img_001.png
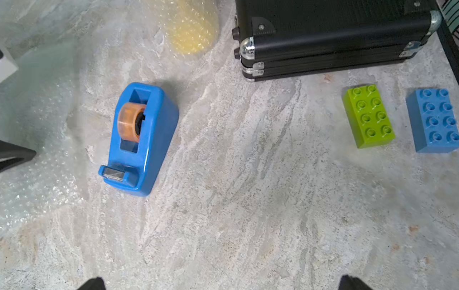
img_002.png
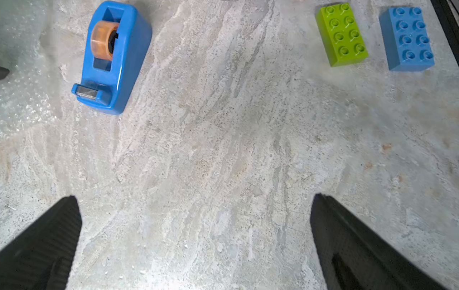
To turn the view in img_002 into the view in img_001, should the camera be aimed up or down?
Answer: up
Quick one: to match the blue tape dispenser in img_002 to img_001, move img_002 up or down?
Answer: down
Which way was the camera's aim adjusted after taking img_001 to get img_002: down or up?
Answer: down
